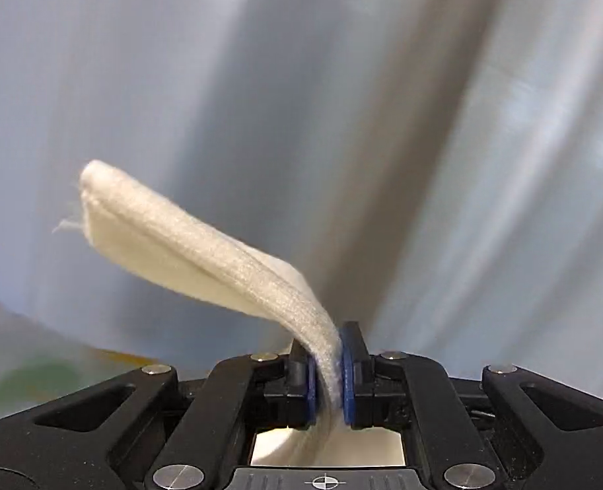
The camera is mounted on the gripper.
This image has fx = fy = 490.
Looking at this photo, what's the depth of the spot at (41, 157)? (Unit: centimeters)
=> 36.3 cm
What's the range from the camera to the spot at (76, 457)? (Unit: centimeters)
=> 6.4 cm
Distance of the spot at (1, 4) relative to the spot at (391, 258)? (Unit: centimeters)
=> 40.7 cm
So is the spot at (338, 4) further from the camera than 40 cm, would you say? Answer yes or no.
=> no
